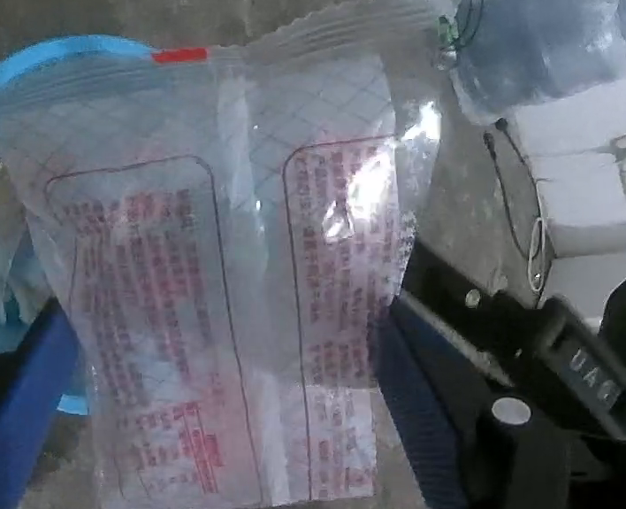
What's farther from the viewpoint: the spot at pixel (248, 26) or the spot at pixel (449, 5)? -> The spot at pixel (449, 5)
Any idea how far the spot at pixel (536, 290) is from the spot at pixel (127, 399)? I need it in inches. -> Approx. 54 inches
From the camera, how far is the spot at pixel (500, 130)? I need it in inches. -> Approx. 49 inches
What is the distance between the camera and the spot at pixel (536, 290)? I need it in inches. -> Approx. 53 inches
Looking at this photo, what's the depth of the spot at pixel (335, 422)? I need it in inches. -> Approx. 6 inches
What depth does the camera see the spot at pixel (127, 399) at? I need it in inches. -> Approx. 5 inches
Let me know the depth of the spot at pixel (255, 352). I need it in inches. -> Approx. 5 inches
